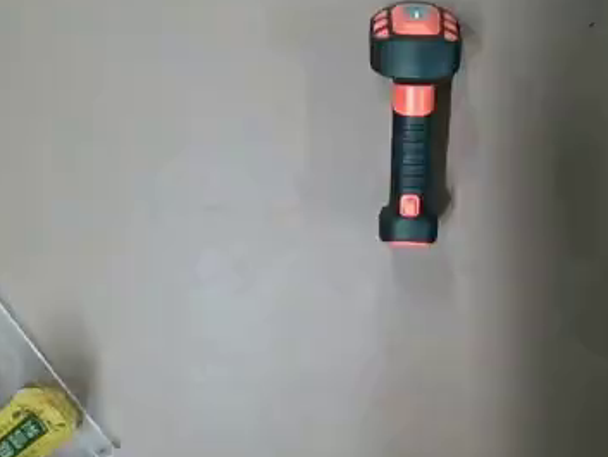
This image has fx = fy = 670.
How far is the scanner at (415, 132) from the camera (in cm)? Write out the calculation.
Physical size ≈ 18.5 cm
Opposite edges: (415, 2), (415, 245)
Apparent size = 245 - 2 = 243 px
Depth = focal length · physical size / apparent size = 670 · 18.5 / 243 = 51.0 cm
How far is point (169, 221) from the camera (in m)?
0.599
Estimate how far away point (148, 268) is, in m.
0.608
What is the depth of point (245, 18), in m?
0.564
